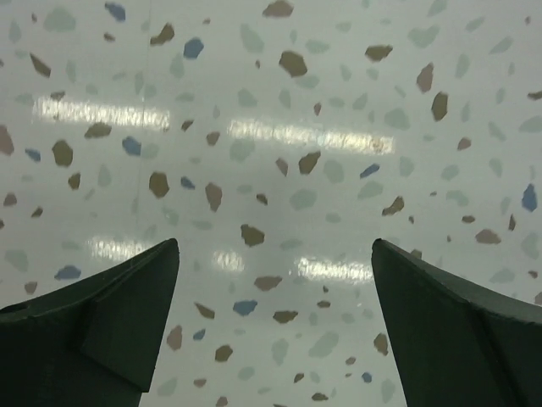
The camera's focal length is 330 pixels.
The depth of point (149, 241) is 0.247 metres.
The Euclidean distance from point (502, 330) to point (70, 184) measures 0.264 metres.
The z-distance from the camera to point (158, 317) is 0.124 metres.
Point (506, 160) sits 0.254 metres from the camera.
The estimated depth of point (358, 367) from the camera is 0.269 metres.
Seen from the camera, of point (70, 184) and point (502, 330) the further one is point (70, 184).
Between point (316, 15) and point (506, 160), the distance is 0.180 metres.
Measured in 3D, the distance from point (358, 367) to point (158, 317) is 0.203 metres.
